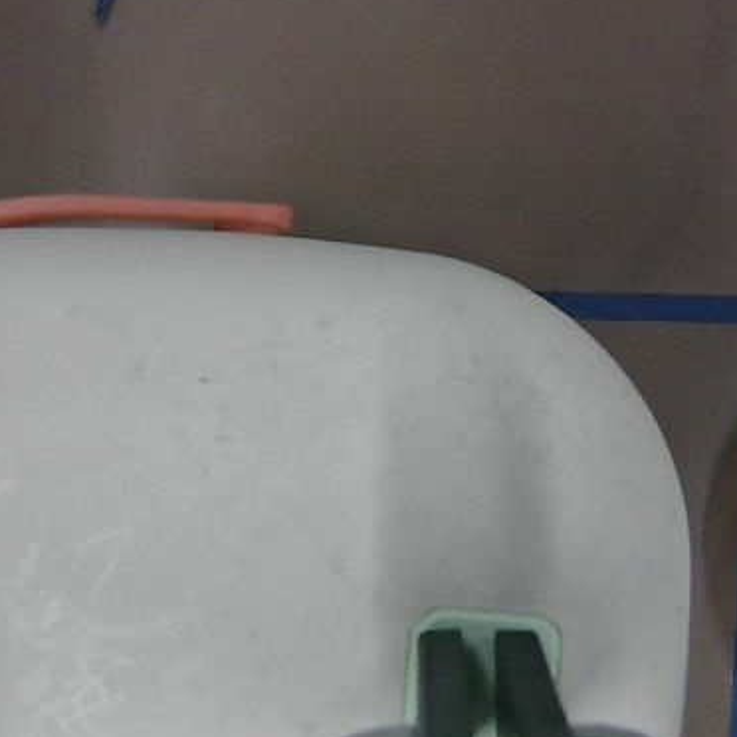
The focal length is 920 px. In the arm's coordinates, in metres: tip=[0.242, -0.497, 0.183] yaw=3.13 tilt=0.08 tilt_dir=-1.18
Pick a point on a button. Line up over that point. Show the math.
Button: pixel (484, 631)
Where the gripper would land: (457, 496)
Offset right in the image ≈ 0.001 m
Offset up in the image ≈ 0.010 m (measured parallel to the ground, though from here the point appears below the landing spot)
Image right, in the arm's axes = (cos(yaw), sin(yaw)) = (cos(3.13), sin(3.13)) = (-1.000, 0.012)
Image up, in the arm's axes = (-sin(yaw), cos(yaw)) = (-0.012, -1.000)
Move = offset right · image right + offset up · image up = 0.001 · (-1.000, 0.012) + 0.010 · (-0.012, -1.000) = (-0.001, -0.010) m
New position = tip + move = (0.242, -0.497) + (-0.001, -0.010) = (0.241, -0.507) m
Distance to move = √((-0.001)² + (-0.010)²) = 0.010 m
Lined up to begin with (within 0.02 m)? 0.010 < 0.02, so yes
